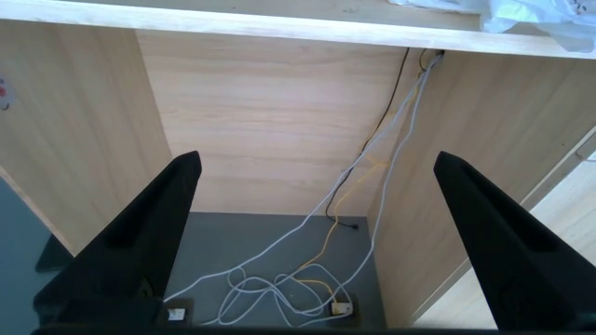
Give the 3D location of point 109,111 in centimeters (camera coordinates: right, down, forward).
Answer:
(-40.8, -15.6, 68.5)

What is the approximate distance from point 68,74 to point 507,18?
0.647 m

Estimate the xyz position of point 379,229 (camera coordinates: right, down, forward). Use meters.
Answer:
(0.300, 0.173, 1.160)

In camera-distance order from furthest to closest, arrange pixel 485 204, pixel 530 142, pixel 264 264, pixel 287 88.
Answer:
pixel 264 264 > pixel 287 88 > pixel 530 142 > pixel 485 204

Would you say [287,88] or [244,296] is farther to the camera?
[244,296]

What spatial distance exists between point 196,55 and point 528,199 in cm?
78.9

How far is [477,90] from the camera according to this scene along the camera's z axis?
0.649 meters

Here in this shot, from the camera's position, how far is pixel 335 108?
94.1 centimetres

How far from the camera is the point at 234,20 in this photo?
22.5cm

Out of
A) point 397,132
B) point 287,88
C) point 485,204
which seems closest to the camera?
point 485,204

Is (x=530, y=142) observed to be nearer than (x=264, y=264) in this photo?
Yes

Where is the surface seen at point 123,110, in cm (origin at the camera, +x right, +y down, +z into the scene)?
(-41.0, -17.1, 74.5)

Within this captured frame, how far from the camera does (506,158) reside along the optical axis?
571 mm

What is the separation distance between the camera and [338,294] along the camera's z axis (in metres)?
1.127

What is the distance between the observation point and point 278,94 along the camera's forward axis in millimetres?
903

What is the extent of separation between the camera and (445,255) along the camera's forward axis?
0.747m

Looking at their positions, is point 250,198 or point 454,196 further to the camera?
point 250,198

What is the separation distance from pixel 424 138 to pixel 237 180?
652mm

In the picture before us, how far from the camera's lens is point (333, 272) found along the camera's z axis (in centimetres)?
117.2

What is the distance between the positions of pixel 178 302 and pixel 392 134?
0.899 m

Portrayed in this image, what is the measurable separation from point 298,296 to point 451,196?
1081 mm

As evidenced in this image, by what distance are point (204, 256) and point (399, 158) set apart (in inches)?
30.69

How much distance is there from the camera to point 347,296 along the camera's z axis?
112.3cm
